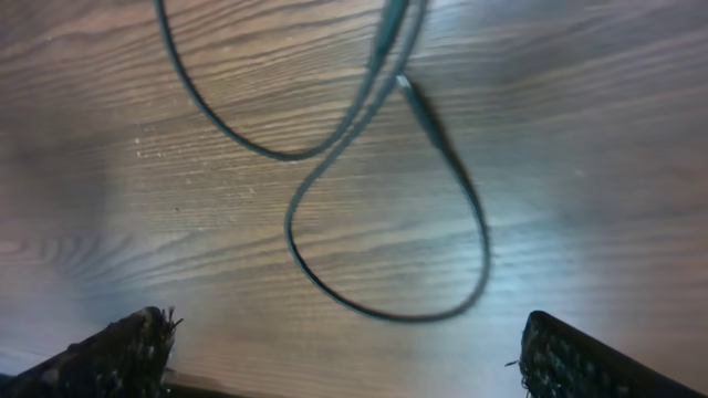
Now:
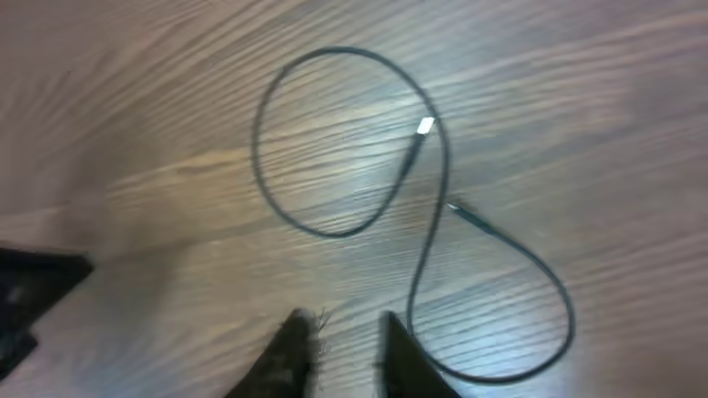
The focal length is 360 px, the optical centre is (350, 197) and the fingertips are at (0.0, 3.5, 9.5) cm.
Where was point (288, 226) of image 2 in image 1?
[213, 127]
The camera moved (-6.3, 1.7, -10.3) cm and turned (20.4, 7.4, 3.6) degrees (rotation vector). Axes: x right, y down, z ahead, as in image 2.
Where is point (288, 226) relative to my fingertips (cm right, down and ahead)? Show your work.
Same point in image 1: (213, 127)
Lens distortion: small
Without the rotation = (213, 127) rotated by (-20.4, -7.4, -3.6) degrees = (156, 267)
Shift in x = 156 - 288 = -132 px
Pixels from centre = 156 - 350 = -194 px
Depth = (focal length * move right - pixels from centre * move ahead) / shift = (360 * (-6.3) - (-194) * (-10.3)) / (-132) = (-2268 - 1998.2) / (-132) = -4266.2 / (-132) = 32.3 cm
Right of the camera = (x - centre x) * depth / focal length = (288 - 350) * 32.3 / 360 = -5.6 cm
Down from the camera = (y - centre y) * depth / focal length = (226 - 197) * 32.3 / 360 = 2.6 cm
From the fingertips = (right, down, depth) - fingertips = (-5.6, 2.6, 32.3) - (0.0, 3.5, 9.5) = (-5.6, -0.9, 22.8) cm
If I closed now, would that point be between the fingertips? no
